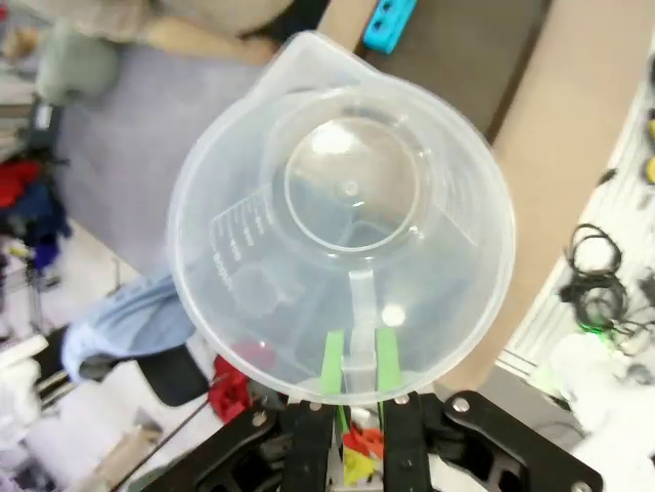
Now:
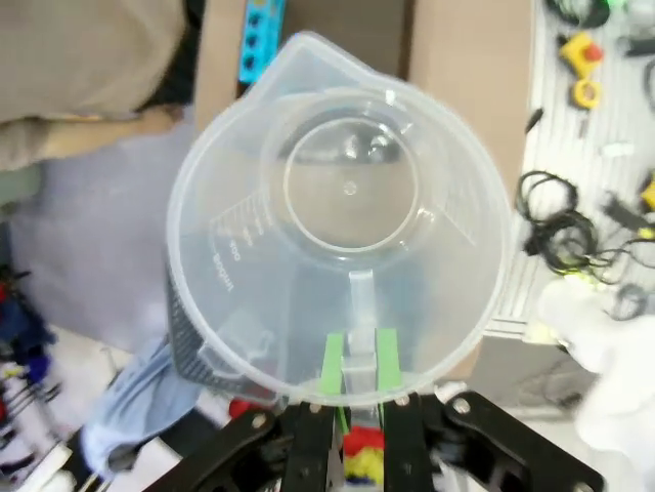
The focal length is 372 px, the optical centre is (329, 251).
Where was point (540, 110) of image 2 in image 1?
[614, 170]
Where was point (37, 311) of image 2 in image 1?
[62, 201]
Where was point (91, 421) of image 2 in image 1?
[79, 322]
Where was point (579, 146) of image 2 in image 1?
[638, 216]
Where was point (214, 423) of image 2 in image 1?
[198, 367]
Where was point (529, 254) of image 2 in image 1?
[561, 300]
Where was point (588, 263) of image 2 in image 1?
[612, 328]
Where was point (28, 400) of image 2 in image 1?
[25, 284]
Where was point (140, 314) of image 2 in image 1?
[163, 237]
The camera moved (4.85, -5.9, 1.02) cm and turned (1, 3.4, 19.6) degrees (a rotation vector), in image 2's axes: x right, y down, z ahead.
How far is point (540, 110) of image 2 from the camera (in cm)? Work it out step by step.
Match in image 1: (614, 170)
Lens distortion: too large to triangulate
Estimated depth ≈ 64.8 cm
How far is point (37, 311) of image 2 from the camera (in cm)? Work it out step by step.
Match in image 1: (62, 201)
Lens distortion: too large to triangulate
Estimated depth ≈ 216.6 cm
